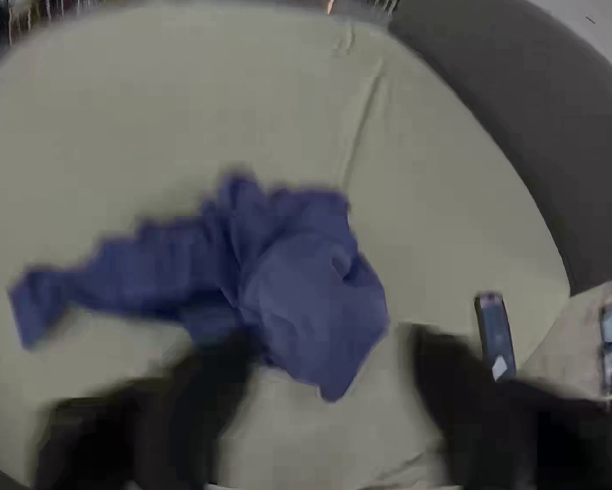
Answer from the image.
Depth comparison between the point at (464,322) and the point at (209,13): which is farther? The point at (209,13).
Depth comparison between the point at (471,114) and the point at (406,22): which is farther? The point at (406,22).
Depth comparison between the point at (473,324) and the point at (403,11): which is farther? The point at (403,11).
Let me know the depth of the point at (514,75). (in metres) It's 0.462 meters away.
Could you work out the distance between the point at (209,13) and the point at (406,22) (metres)? About 0.938 meters.
